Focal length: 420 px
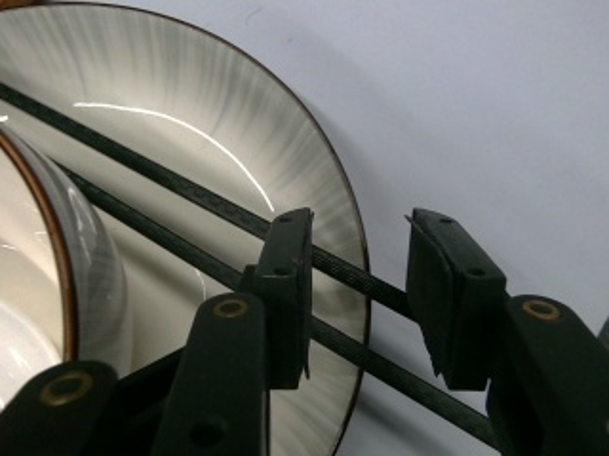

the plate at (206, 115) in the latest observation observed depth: 140 mm
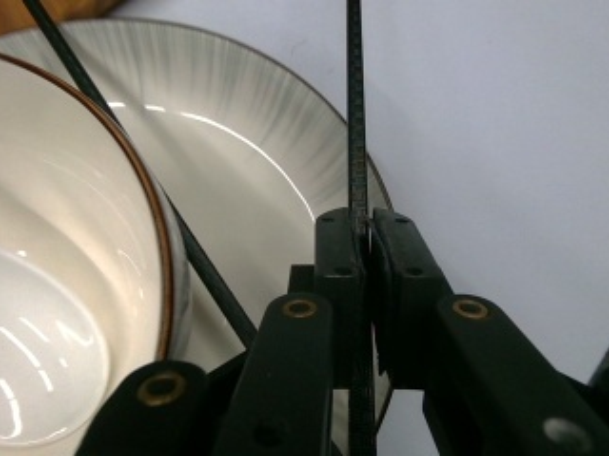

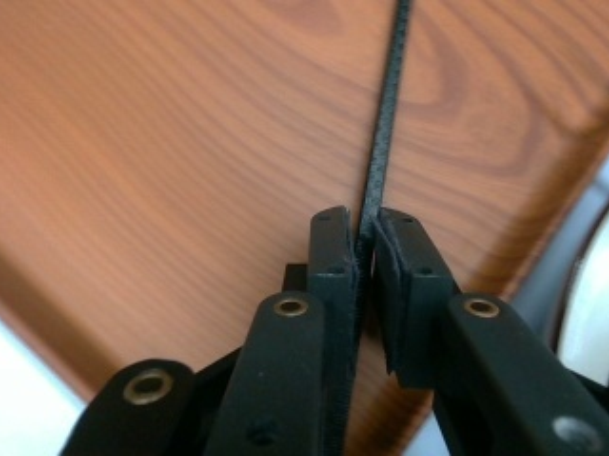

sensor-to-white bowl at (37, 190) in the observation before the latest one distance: 128 mm
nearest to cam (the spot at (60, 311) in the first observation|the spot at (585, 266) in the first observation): The spot at (60, 311) in the first observation
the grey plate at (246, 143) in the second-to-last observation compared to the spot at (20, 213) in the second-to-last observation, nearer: The spot at (20, 213) in the second-to-last observation
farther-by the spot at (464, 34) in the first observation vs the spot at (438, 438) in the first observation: 27 mm
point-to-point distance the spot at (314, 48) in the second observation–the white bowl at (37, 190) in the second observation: 120 mm
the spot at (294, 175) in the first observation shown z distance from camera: 131 mm
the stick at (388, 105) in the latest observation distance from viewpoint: 124 mm
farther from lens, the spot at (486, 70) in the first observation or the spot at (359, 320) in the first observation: The spot at (486, 70) in the first observation
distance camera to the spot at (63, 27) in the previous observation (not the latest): 141 mm
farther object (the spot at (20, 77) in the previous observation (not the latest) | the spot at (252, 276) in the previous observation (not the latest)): The spot at (252, 276) in the previous observation (not the latest)
